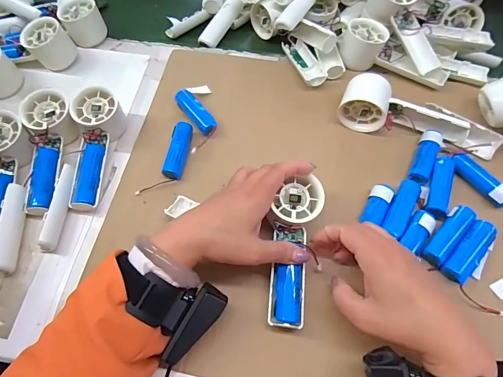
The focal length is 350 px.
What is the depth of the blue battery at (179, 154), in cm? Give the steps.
Endpoints: (187, 122), (170, 179)
Real size ≈ 7.5 cm
Size in pixels = √((187 − 170)² + (179 − 122)²) = 59 px
Distance = focal length × real size ÷ size in pixels = 350 × 7.5 ÷ 59 = 44.5 cm
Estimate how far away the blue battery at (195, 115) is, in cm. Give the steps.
Endpoints: (177, 91), (213, 131)
Real size ≈ 7.2 cm
Size in pixels = √((213 − 177)² + (131 − 91)²) = 54 px
Distance = focal length × real size ÷ size in pixels = 350 × 7.2 ÷ 54 = 46.7 cm
